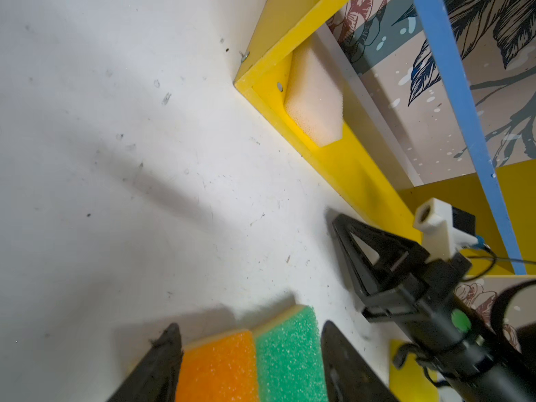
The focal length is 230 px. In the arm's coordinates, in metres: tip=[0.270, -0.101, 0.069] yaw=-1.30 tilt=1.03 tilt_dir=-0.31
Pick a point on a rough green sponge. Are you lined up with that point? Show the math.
Rough green sponge: pixel (289, 353)
Where the gripper would land if it went straight down: (178, 318)
Gap right in the image ≈ 0.079 m
Gap up in the image ≈ -0.027 m
Image right, in the arm's axes = (cos(yaw), sin(yaw)) = (cos(-1.30), sin(-1.30)) = (0.267, -0.964)
Image up, in the arm's axes = (-sin(yaw), cos(yaw)) = (0.964, 0.267)
Move = gap right × image right + gap up × image up = 0.079 × (0.267, -0.964) + (-0.027) × (0.964, 0.267) = (-0.005, -0.083) m
New position = tip + move = (0.270, -0.101) + (-0.005, -0.083) = (0.265, -0.184) m
Distance to move = √((-0.005)² + (-0.083)²) = 0.083 m
Lined up (within 0.02 m)? 0.083 ≥ 0.02, so no
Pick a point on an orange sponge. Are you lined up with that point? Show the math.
Orange sponge: pixel (218, 382)
Where the gripper would land if it went straight down: (178, 318)
Gap right in the image ≈ 0.016 m
Gap up in the image ≈ -0.029 m
Image right, in the arm's axes = (cos(yaw), sin(yaw)) = (cos(-1.30), sin(-1.30)) = (0.267, -0.964)
Image up, in the arm's axes = (-sin(yaw), cos(yaw)) = (0.964, 0.267)
Move = gap right × image right + gap up × image up = 0.016 × (0.267, -0.964) + (-0.029) × (0.964, 0.267) = (-0.024, -0.023) m
New position = tip + move = (0.270, -0.101) + (-0.024, -0.023) = (0.246, -0.124) m
Distance to move = √((-0.024)² + (-0.023)²) = 0.033 m
Lined up (within 0.02 m)? 0.033 ≥ 0.02, so no
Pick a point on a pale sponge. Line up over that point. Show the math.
Pale sponge: pixel (314, 94)
Where the gripper would land if it went straight down: (178, 318)
Gap right in the image ≈ 0.113 m
Gap up in the image ≈ 0.193 m
Image right, in the arm's axes = (cos(yaw), sin(yaw)) = (cos(-1.30), sin(-1.30)) = (0.267, -0.964)
Image up, in the arm's axes = (-sin(yaw), cos(yaw)) = (0.964, 0.267)
Move = gap right × image right + gap up × image up = 0.113 × (0.267, -0.964) + 0.193 × (0.964, 0.267) = (0.216, -0.057) m
New position = tip + move = (0.270, -0.101) + (0.216, -0.057) = (0.486, -0.158) m
Distance to move = √(0.216² + (-0.057)²) = 0.223 m
Lined up already (within 0.02 m)? 0.223 ≥ 0.02, so no
